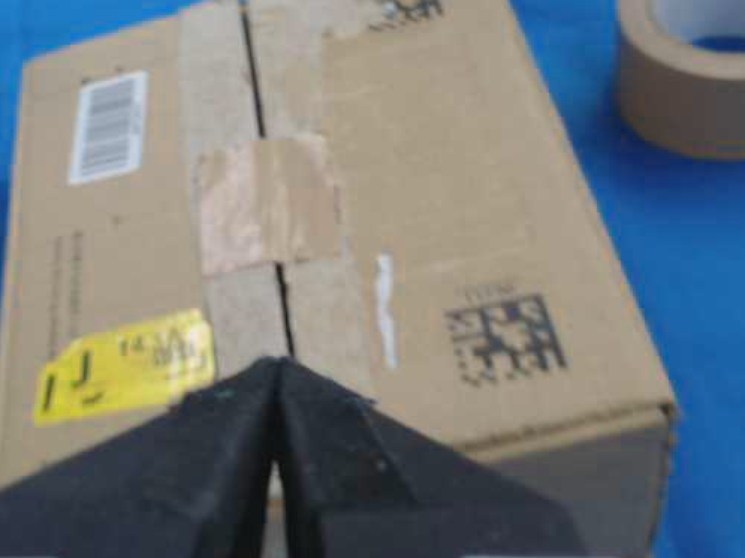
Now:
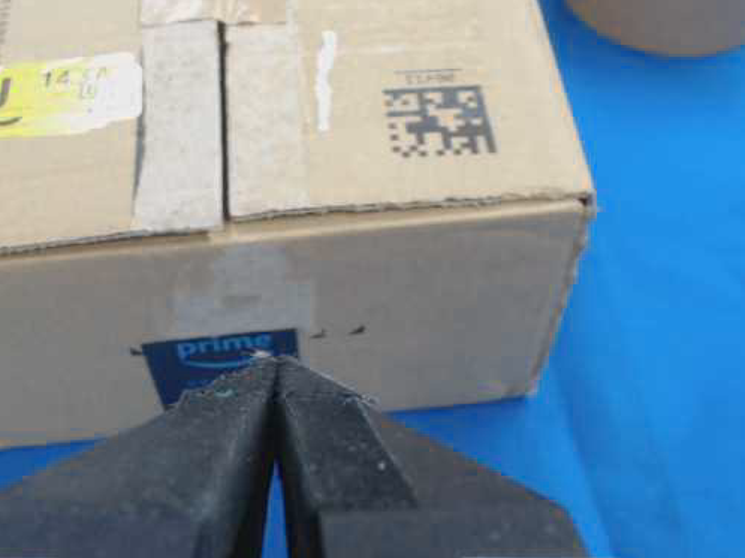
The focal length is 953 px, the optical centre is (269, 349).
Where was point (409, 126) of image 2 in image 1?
[475, 350]
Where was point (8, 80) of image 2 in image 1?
[87, 353]
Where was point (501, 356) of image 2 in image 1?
[610, 542]
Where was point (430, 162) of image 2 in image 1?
[501, 388]
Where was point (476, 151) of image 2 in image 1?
[546, 369]
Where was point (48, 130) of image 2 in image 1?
[131, 404]
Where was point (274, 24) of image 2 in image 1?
[330, 256]
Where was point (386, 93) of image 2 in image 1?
[448, 316]
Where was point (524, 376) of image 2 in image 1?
[638, 549]
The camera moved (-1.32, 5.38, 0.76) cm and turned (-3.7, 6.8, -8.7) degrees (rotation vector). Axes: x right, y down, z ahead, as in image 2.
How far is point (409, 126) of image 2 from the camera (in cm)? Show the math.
Match in image 1: (475, 350)
Lens distortion: small
Without the rotation = (475, 350) rotated by (3.7, -6.8, 8.7) degrees = (362, 311)
Shift in y = 311 - 126 = 185 px
Pixels from centre = 311 - 349 = -38 px
Depth = (focal length * move down - pixels from centre * move ahead) / shift = (953 * 5.38 - (-38) * 0.76) / 185 = (5127.14 - (-28.88)) / 185 = 5156.02 / 185 = 27.9 cm
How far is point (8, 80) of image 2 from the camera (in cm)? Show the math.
Match in image 1: (87, 353)
Lens distortion: small
Without the rotation = (87, 353) rotated by (3.7, -6.8, 8.7) degrees = (-28, 253)
Shift in y = 253 - 80 = 173 px
Pixels from centre = 253 - 349 = -96 px
Depth = (focal length * move down - pixels from centre * move ahead) / shift = (953 * 5.38 - (-96) * 0.76) / 173 = (5127.14 - (-72.96)) / 173 = 5200.1 / 173 = 30.1 cm
